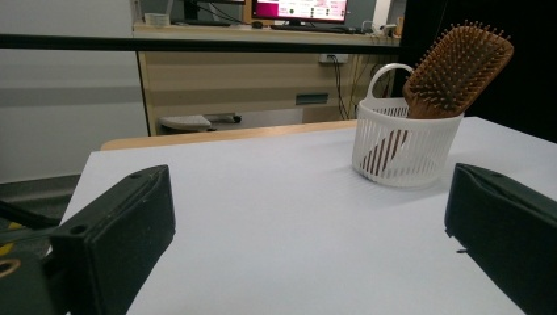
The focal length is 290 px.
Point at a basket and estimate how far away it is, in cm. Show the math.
Position in the image: (401, 145)
Opposite edges: (357, 111), (449, 146)
Apparent size = √((449 − 357)² + (146 − 111)²) = 98 px
True size ≈ 12.0 cm
Depth = focal length × true size / apparent size = 290 × 12.0 / 98 = 35.5 cm
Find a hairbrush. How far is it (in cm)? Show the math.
Position in the image: (467, 57)
Opposite edges: (428, 50), (478, 95)
Apparent size = √((478 − 428)² + (95 − 50)²) = 67 px
True size ≈ 8.5 cm
Depth = focal length × true size / apparent size = 290 × 8.5 / 67 = 36.8 cm
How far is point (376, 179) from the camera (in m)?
0.367
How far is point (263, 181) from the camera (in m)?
0.361
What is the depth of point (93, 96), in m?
1.229
